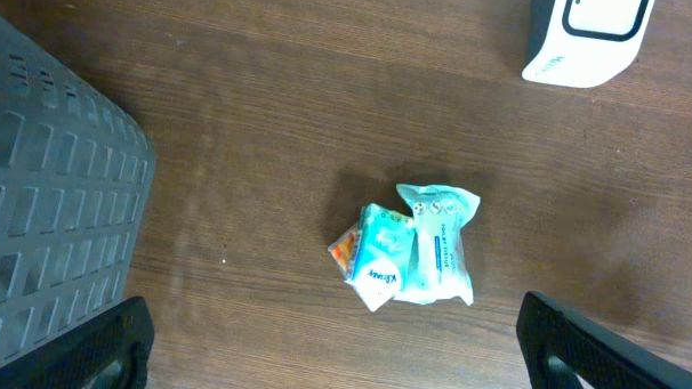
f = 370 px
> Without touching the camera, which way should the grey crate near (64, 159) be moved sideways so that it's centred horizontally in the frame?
right
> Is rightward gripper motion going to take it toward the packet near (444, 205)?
yes
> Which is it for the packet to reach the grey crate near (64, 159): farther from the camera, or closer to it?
closer
